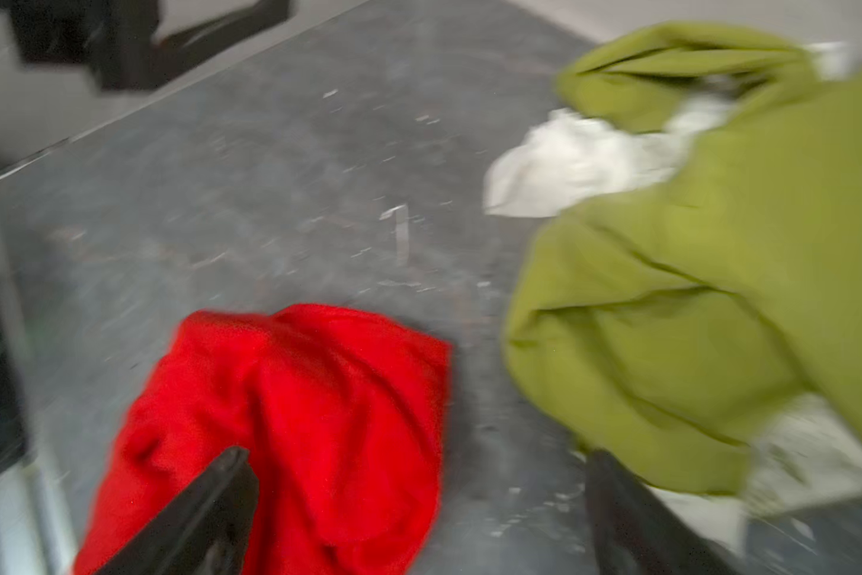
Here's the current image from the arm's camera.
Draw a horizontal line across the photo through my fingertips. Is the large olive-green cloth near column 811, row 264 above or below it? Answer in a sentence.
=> In the photo, the large olive-green cloth near column 811, row 264 is above the fingertips.
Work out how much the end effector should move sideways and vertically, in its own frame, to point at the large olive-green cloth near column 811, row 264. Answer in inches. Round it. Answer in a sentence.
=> It's 10 in to the right and 2 in down in the gripper's frame.
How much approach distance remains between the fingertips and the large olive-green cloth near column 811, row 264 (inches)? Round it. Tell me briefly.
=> About 7 in along the axis.
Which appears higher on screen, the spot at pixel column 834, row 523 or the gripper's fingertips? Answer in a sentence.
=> The gripper's fingertips are higher in the shot.
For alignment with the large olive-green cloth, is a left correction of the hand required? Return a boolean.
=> False
